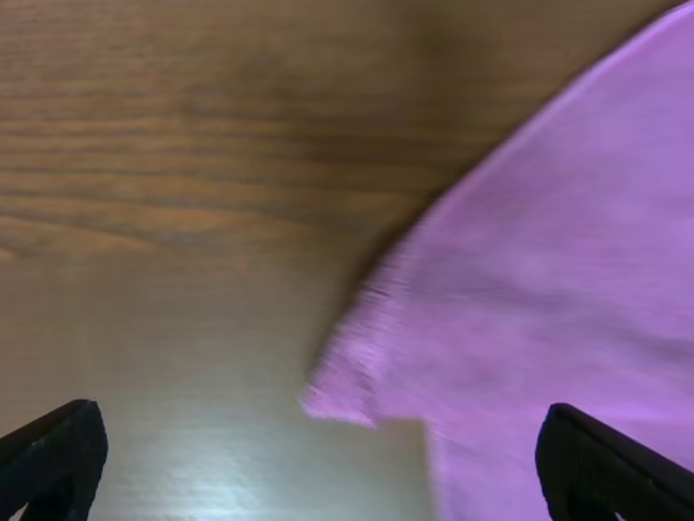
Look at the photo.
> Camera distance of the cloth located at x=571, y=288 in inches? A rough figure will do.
9
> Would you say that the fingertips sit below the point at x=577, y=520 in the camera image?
no
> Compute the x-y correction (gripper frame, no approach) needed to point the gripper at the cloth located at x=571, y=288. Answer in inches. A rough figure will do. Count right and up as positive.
(+5, -2)
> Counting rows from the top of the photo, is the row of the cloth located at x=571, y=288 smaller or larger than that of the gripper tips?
smaller
